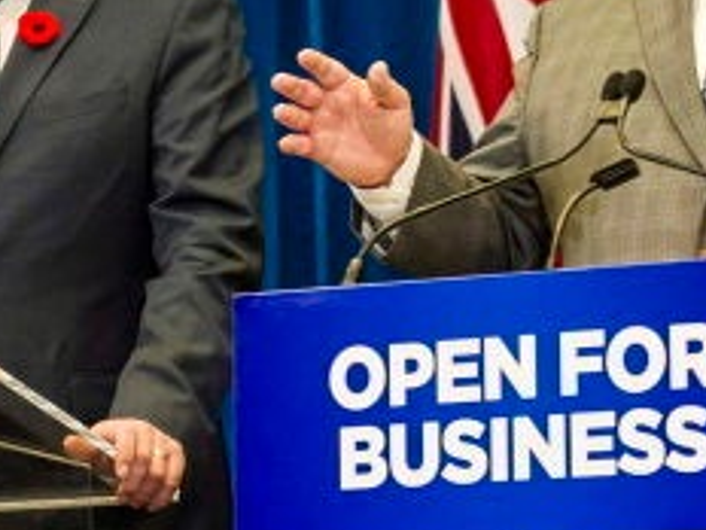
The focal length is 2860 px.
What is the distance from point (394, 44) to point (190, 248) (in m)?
1.68

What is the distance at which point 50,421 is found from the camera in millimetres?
2762

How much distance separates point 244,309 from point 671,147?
30.7 inches

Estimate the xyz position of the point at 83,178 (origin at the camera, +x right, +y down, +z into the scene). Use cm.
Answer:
(-33, -11, 350)

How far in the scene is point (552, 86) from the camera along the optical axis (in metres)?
3.30

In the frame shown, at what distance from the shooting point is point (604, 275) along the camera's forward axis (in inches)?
92.6

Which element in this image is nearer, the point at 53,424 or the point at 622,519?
the point at 622,519

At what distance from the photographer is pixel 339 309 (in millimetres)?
2440

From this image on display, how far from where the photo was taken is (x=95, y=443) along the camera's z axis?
110 inches

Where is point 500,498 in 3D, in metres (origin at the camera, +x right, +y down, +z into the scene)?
(0.12, 0.19, 2.36)

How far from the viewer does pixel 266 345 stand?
247cm

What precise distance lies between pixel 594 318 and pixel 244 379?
0.32 metres

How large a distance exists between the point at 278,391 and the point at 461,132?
2.14 m

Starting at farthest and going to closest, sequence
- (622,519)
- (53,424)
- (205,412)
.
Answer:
1. (205,412)
2. (53,424)
3. (622,519)

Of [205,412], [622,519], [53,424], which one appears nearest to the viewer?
[622,519]

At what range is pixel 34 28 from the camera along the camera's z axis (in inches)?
140

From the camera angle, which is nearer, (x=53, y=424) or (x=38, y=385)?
(x=53, y=424)

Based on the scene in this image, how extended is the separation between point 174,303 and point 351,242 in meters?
1.76

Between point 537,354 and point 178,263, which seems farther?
point 178,263

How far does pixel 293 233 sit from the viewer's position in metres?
5.09

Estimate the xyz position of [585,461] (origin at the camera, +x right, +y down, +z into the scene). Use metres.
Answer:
(0.19, 0.16, 2.33)

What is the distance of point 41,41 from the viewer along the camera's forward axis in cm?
355

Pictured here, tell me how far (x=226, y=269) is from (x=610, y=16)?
0.54 meters
